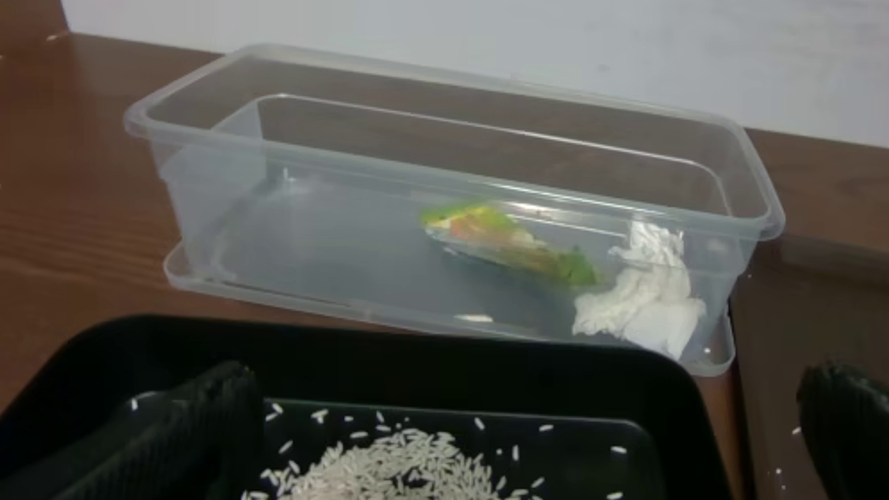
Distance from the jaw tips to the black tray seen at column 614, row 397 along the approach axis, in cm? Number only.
13.6
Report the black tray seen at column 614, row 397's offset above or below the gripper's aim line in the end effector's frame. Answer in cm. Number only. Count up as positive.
-14.2
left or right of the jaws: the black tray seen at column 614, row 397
right
